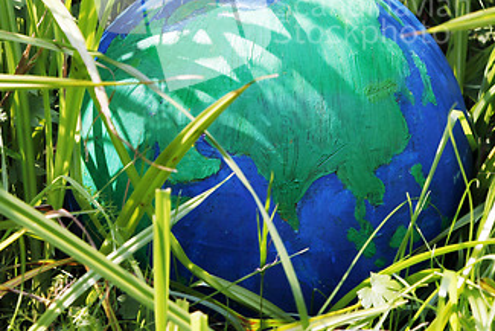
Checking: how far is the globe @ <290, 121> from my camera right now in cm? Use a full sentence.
Relative to the camera, the globe @ <290, 121> sits at a depth of 76.4cm.

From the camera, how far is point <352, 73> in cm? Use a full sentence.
Point <352, 73> is at a depth of 78.2cm.

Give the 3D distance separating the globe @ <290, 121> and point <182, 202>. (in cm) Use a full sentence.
A string stretched from the globe @ <290, 121> to point <182, 202> would measure 8.3cm.

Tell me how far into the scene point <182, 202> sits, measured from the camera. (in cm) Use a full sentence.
The estimated depth of point <182, 202> from the camera is 75.9cm.

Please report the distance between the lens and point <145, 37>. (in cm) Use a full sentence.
Along the camera's viewing axis, point <145, 37> is 79.8cm out.

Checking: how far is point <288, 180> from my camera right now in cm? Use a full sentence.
Judging by eye, point <288, 180> is 75.9cm from the camera.

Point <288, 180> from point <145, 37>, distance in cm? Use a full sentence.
A string stretched from point <288, 180> to point <145, 37> would measure 13.3cm.

